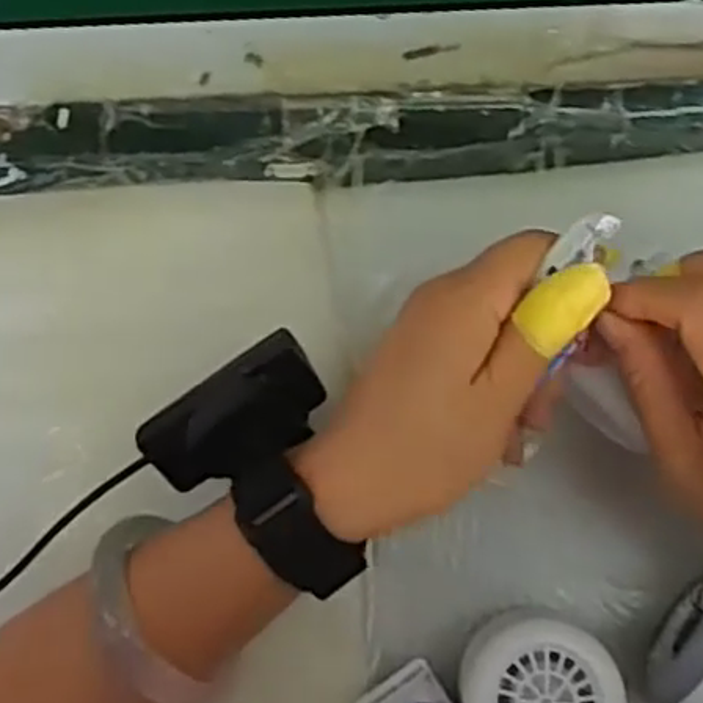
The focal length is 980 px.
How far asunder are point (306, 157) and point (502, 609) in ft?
0.720

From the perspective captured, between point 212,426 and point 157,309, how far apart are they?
0.107m

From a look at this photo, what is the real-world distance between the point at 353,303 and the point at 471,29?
149mm

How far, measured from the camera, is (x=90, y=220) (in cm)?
45.6

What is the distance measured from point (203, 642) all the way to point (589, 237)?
0.191 metres

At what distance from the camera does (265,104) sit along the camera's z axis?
0.464 meters

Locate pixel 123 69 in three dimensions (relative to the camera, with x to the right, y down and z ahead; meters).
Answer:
(-0.112, -0.139, 0.472)

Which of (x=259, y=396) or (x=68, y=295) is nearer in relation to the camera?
(x=259, y=396)

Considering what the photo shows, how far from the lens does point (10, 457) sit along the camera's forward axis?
44.5 centimetres

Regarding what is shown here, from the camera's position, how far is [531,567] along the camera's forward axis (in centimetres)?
41.1

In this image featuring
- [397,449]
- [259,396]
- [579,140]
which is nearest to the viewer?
[397,449]

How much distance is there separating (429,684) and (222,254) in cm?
20.6

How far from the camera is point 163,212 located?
45.6 centimetres

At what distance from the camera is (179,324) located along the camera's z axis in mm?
454

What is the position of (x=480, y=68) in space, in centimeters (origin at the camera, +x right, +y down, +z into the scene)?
(6.2, -13.7, 45.8)

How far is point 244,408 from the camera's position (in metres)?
0.365

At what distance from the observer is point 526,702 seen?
1.197ft

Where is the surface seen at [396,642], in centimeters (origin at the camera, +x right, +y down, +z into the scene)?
(1.9, 12.0, 41.9)

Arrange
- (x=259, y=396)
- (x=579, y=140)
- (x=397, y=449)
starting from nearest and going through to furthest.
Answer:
1. (x=397, y=449)
2. (x=259, y=396)
3. (x=579, y=140)

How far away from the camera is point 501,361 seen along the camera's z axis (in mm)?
326

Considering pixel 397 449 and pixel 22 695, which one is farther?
pixel 22 695

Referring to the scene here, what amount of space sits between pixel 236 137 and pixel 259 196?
0.035 meters

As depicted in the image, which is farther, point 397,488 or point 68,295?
point 68,295
